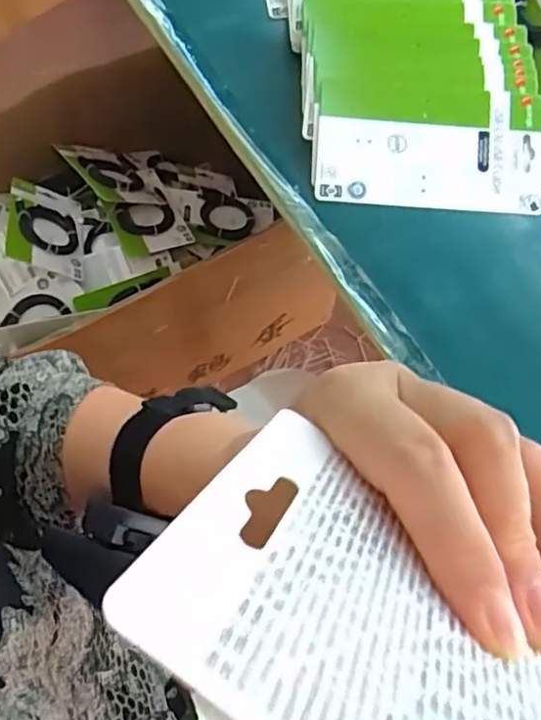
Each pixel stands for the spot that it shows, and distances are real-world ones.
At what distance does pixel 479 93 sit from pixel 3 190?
70.2 centimetres

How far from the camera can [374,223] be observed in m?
0.472

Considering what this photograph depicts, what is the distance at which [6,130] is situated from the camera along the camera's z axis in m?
0.850

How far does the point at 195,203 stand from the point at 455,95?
519 mm

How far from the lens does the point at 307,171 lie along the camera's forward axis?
48.7 cm

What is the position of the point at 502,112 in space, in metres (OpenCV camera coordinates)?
(0.188, -0.201, 0.488)

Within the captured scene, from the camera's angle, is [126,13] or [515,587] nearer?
[515,587]

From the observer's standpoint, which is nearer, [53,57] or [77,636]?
[77,636]

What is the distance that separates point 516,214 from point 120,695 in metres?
0.427

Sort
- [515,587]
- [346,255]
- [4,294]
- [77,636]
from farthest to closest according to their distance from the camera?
[4,294] → [346,255] → [77,636] → [515,587]

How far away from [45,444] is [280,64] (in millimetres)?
397

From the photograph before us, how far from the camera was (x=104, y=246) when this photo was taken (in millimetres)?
873

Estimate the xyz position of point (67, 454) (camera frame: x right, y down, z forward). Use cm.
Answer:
(-9.7, 4.5, 29.6)

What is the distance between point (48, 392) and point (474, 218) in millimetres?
339

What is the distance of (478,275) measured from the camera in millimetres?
443

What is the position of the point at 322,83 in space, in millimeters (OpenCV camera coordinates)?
(42, -226, 493)

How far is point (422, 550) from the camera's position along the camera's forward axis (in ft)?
0.471

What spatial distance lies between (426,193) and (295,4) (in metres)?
0.222

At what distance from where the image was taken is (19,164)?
2.914 ft

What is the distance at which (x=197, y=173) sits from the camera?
1.003 m

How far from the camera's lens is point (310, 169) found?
48.6cm

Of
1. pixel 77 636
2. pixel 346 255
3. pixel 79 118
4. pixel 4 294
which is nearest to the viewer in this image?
pixel 77 636

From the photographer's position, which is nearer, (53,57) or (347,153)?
(347,153)
